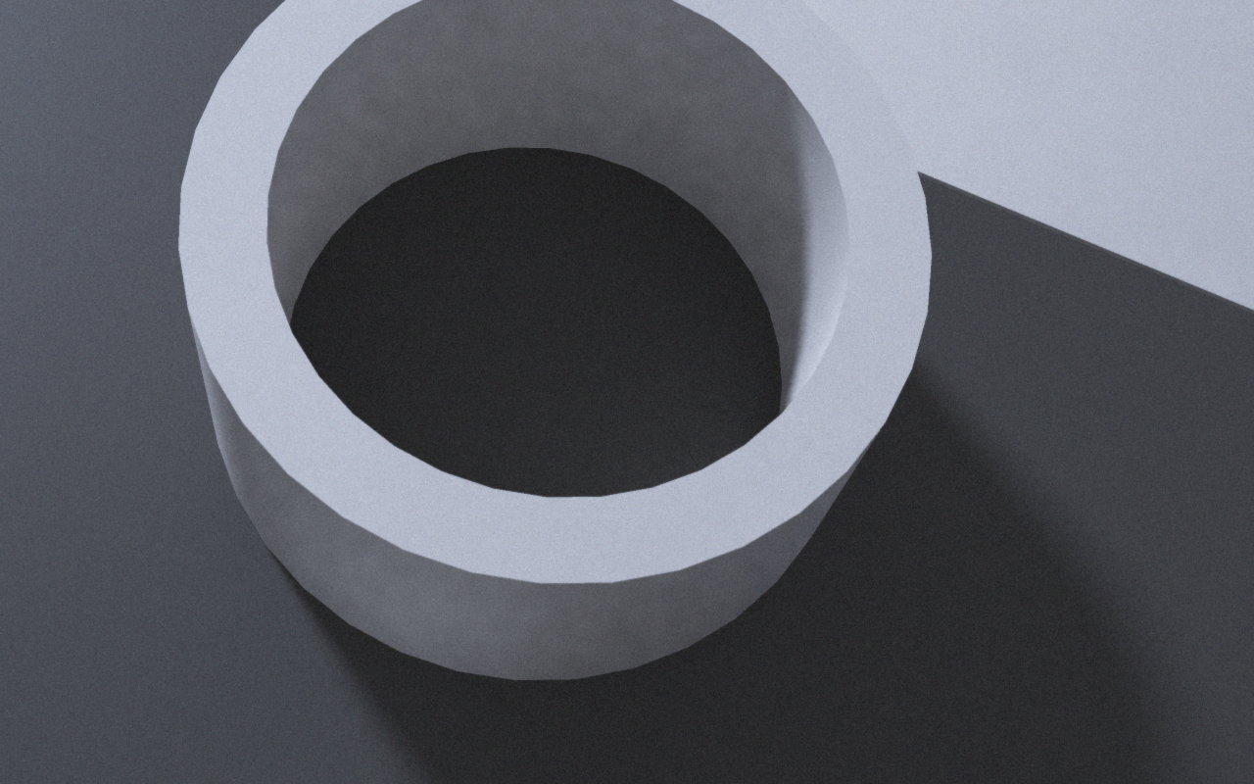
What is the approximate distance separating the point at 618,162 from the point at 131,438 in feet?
0.29

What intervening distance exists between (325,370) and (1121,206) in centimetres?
89.5

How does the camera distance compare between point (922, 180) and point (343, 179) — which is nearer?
point (343, 179)

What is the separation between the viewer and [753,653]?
28.5 centimetres

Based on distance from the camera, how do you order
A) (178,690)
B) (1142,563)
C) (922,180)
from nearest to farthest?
(178,690)
(1142,563)
(922,180)

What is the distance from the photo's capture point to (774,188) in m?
0.29

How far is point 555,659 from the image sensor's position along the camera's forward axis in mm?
269

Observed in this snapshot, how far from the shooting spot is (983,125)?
113.0 cm

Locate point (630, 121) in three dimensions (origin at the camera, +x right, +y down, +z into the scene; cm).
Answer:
(0.1, -4.2, 30.1)

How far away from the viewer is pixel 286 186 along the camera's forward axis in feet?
0.87

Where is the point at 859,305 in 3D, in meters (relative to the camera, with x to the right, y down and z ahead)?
(0.030, -0.011, 0.255)

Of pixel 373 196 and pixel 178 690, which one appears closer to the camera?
pixel 178 690

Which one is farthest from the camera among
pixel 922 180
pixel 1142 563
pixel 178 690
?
pixel 922 180

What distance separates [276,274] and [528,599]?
6.3 cm

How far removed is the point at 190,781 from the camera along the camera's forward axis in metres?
0.27

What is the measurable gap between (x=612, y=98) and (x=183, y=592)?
9.7 centimetres

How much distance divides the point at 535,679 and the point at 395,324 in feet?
0.19

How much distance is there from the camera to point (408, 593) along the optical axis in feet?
0.82

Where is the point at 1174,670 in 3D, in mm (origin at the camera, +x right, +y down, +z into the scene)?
(82, 42, 292)

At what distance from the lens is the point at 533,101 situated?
0.30 m

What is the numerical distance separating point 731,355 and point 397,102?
0.06 meters

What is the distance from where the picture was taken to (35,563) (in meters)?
0.28
